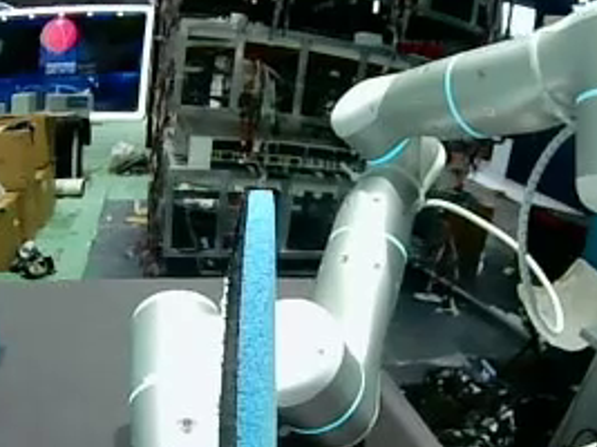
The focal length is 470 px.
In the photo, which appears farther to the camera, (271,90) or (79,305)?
(271,90)

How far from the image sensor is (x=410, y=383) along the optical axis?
1.77 metres

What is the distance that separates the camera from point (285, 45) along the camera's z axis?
83.93 inches

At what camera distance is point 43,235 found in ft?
9.99

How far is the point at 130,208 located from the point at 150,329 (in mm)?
3627

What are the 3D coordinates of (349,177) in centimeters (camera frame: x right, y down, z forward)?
(27.5, -25.2, 255.3)

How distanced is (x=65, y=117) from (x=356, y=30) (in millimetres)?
2712

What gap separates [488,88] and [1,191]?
2.78 meters

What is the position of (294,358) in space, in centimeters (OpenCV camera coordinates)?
(-0.4, 11.0, 37.8)

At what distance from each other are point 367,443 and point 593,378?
86.5cm

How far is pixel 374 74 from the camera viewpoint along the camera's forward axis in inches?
94.18

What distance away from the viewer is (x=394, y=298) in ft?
1.70

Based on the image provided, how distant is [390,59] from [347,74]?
0.24 metres

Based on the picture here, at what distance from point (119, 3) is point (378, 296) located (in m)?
6.58

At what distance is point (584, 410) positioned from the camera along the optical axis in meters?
1.05

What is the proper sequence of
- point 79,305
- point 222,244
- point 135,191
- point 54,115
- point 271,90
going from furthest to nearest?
point 135,191 → point 54,115 → point 222,244 → point 271,90 → point 79,305

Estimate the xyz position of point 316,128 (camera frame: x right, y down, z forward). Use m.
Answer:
(0.094, -0.501, 2.453)

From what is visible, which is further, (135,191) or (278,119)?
(135,191)

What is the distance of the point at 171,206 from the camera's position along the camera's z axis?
7.873ft

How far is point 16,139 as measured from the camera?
2507 mm

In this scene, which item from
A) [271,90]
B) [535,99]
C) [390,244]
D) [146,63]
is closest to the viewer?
[535,99]

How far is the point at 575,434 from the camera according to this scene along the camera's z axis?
42.43 inches

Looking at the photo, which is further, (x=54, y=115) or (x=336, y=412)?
(x=54, y=115)
